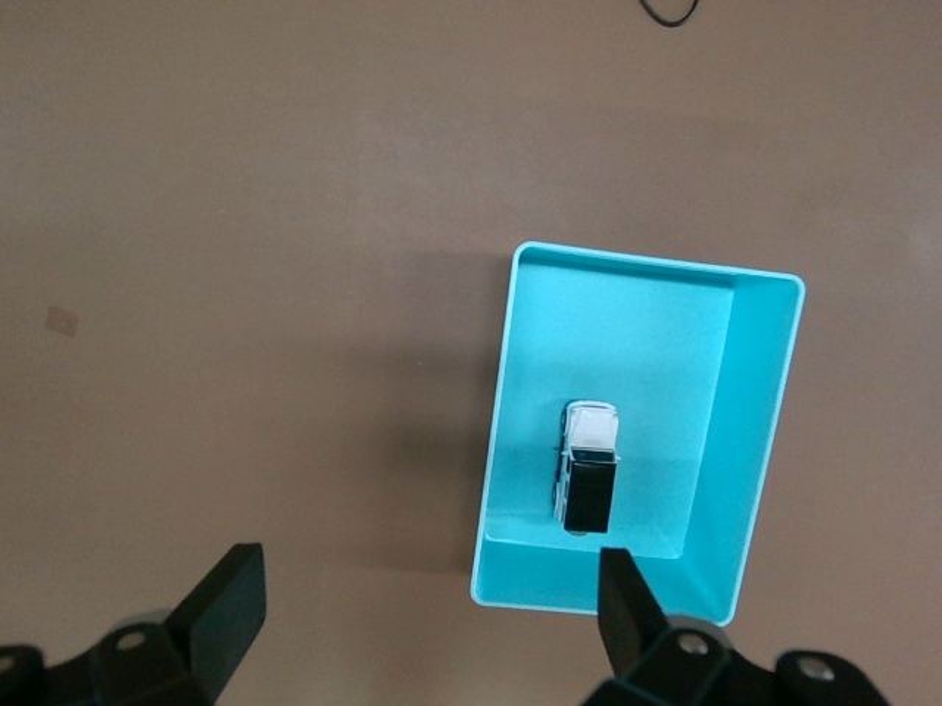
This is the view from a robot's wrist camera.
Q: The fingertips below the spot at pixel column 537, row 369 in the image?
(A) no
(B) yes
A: B
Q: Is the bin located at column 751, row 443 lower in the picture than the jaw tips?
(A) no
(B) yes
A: A
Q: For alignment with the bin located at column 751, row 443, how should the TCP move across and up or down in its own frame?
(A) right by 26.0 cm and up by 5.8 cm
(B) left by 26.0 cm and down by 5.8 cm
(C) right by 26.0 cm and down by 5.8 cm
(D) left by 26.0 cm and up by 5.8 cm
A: C
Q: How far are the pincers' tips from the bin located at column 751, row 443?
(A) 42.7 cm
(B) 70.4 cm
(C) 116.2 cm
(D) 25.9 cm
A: A
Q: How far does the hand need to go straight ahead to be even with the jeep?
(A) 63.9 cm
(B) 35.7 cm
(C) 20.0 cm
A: B
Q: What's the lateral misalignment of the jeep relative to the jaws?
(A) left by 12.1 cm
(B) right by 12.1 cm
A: B
